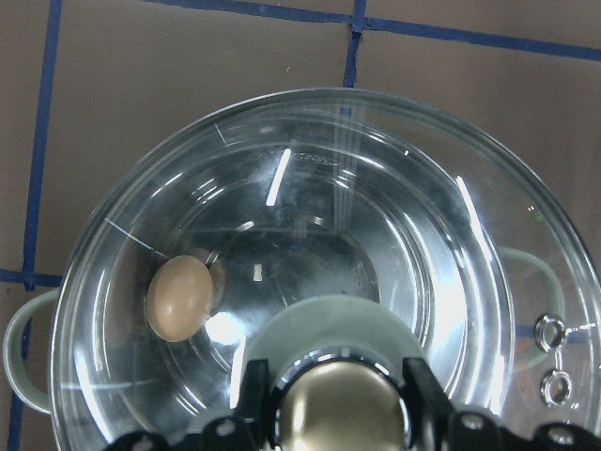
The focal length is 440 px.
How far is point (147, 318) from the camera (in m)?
0.274
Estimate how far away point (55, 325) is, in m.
0.213
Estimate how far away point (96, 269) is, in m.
0.222
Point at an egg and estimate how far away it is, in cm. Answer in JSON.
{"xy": [178, 305], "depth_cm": 28.2}
